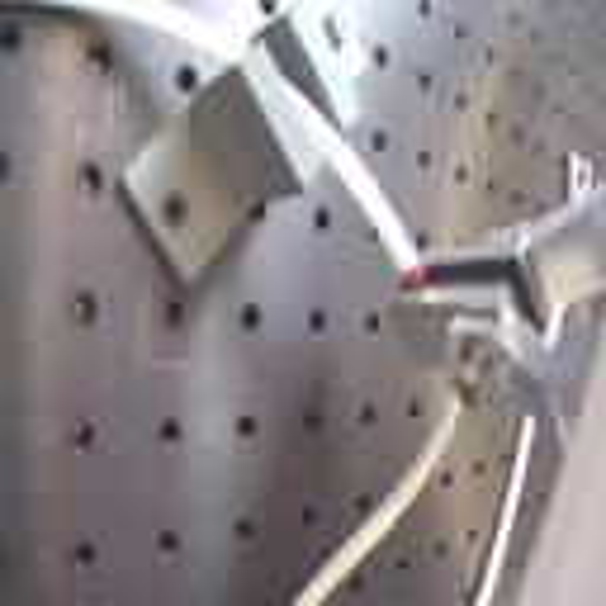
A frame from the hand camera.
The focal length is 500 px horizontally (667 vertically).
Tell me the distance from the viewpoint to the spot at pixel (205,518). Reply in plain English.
The range from the camera to the spot at pixel (205,518) is 0.140 m.
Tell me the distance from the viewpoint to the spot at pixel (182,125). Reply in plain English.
The range from the camera to the spot at pixel (182,125) is 0.128 m.
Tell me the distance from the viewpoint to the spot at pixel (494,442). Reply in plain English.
The range from the camera to the spot at pixel (494,442) is 0.231 m.
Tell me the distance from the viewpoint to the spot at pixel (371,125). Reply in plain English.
The range from the camera to the spot at pixel (371,125) is 0.174 m.
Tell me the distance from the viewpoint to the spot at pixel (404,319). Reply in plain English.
The range from the camera to the spot at pixel (404,319) is 0.132 m.
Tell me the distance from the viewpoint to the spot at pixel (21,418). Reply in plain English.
The range from the camera to the spot at pixel (21,418) is 0.108 m.
